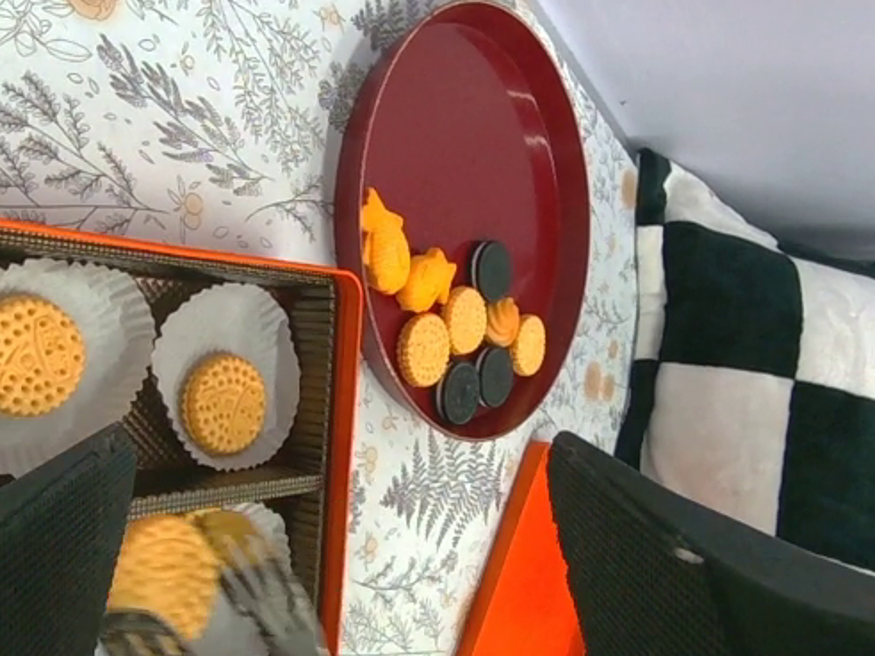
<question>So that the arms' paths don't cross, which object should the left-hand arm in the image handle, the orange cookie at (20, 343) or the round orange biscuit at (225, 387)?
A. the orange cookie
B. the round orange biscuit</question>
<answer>A. the orange cookie</answer>
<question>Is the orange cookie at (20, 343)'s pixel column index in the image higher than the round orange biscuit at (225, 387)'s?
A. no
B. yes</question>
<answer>A. no</answer>
